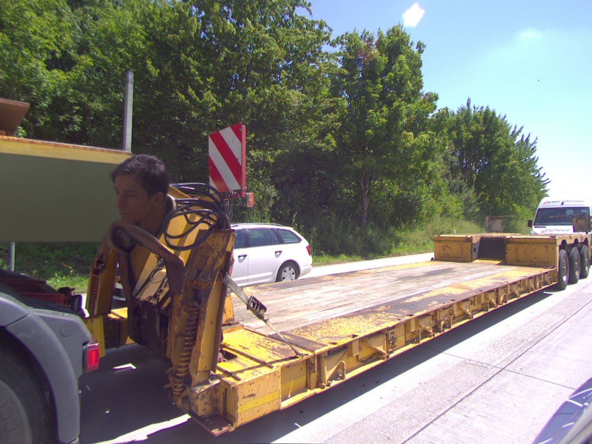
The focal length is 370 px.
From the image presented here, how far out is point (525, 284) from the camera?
641 cm

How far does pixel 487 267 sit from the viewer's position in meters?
7.68

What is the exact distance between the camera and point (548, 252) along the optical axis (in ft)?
27.0

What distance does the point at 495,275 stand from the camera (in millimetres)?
6493

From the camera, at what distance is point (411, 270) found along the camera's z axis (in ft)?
23.8

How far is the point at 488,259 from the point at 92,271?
343 inches

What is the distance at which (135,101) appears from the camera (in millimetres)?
2371

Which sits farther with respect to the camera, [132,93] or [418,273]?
[418,273]

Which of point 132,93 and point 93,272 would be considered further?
point 93,272

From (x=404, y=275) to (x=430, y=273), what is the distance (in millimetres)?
587

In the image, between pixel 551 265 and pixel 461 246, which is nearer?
pixel 551 265

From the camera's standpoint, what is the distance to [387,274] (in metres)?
6.69

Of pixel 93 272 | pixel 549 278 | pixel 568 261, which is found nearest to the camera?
pixel 93 272

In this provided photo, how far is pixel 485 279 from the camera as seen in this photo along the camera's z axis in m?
5.98

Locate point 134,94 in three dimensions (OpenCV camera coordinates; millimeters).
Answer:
(-1068, -813, 2374)

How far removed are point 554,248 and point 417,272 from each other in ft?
11.6

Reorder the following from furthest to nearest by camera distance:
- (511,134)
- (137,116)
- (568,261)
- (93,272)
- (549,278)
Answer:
1. (511,134)
2. (568,261)
3. (549,278)
4. (93,272)
5. (137,116)

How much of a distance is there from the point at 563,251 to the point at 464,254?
2.02 m

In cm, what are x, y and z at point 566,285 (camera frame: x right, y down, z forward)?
(602, 135, 845)

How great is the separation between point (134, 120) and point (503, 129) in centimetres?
3984

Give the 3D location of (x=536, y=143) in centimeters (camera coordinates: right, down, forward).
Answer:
(2526, -801, 3956)

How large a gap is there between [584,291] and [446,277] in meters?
4.02

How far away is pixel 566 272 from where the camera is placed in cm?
846
